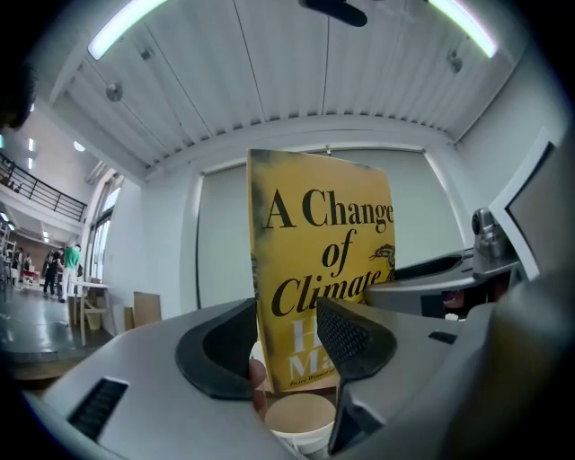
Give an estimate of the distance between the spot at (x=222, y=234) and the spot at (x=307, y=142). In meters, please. That's roughly 1.48 metres.
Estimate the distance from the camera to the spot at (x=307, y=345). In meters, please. I'd estimate 0.10 metres.
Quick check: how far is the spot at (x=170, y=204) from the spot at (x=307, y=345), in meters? Approximately 1.95 metres.
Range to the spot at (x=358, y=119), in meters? 1.34 metres or so.
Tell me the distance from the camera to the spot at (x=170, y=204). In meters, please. Around 1.35 metres.
